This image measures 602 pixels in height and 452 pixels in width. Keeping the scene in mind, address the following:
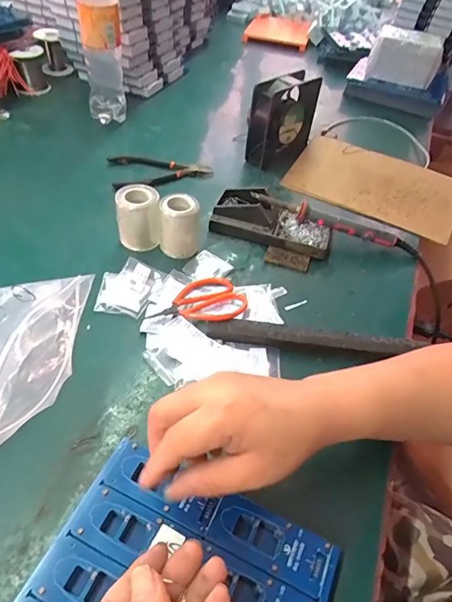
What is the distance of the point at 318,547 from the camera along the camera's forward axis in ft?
1.018

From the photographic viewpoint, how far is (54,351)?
361mm

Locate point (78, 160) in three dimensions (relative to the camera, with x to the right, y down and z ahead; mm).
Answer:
(-235, -223, 675)

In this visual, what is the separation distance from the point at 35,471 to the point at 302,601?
23.1 centimetres

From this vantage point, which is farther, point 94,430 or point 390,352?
point 390,352

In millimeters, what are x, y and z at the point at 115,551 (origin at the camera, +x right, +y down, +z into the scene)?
(-80, 182, 297)

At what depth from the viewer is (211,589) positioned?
0.240 meters

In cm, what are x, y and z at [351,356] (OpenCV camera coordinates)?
(13.2, 5.8, 43.9)

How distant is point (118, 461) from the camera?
342 millimetres

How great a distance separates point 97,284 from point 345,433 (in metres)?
0.321

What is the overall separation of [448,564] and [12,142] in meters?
0.822

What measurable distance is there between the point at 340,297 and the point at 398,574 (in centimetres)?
30.4

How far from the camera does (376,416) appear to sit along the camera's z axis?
11.85 inches

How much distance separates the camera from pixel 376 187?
659mm

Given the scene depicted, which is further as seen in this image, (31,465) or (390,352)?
(390,352)

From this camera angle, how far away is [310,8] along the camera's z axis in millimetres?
1203

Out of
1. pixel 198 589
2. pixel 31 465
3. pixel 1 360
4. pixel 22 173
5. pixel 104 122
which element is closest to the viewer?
pixel 198 589

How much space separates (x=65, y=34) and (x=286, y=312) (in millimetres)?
705

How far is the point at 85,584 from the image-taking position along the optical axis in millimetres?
283

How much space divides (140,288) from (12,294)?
0.169 meters

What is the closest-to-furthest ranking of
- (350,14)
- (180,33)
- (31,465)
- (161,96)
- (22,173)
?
(31,465) < (22,173) < (161,96) < (180,33) < (350,14)

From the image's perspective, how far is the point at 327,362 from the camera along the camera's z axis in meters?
0.441

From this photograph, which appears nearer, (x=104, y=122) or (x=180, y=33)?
(x=104, y=122)
